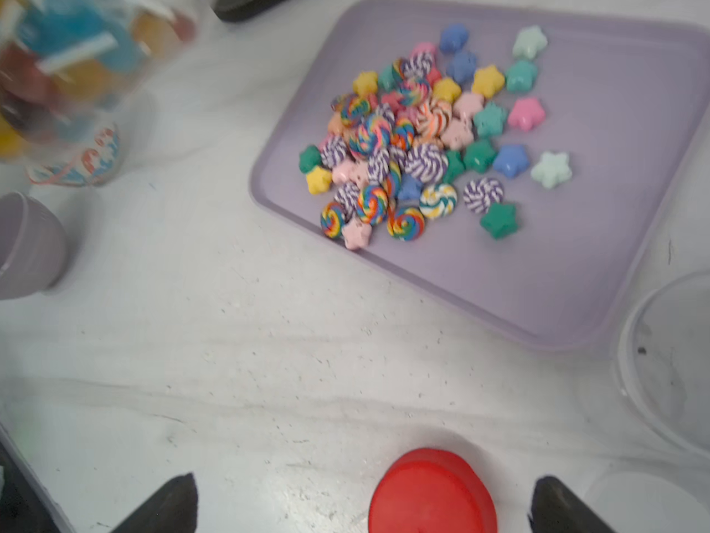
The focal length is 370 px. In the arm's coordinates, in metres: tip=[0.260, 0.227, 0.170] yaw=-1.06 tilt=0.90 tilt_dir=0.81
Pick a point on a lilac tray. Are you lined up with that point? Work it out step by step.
Lilac tray: at (564, 275)
Where the gripper would land if lowered vertically: (445, 470)
Gap right in the picture ≈ 0.079 m
Gap up in the picture ≈ 0.107 m
Picture right, in the arm's axes = (cos(yaw), sin(yaw)) = (cos(-1.06), sin(-1.06)) = (0.489, -0.872)
Picture up, in the arm's axes = (-sin(yaw), cos(yaw)) = (0.872, 0.489)
Move = gap right × picture right + gap up × picture up = 0.079 × (0.489, -0.872) + 0.107 × (0.872, 0.489) = (0.132, -0.017) m
Target = tip + move = (0.260, 0.227) + (0.132, -0.017) = (0.392, 0.210) m
Length of the move = √(0.132² + (-0.017)²) = 0.133 m
Lined up (within 0.02 m)? 0.133 ≥ 0.02, so no
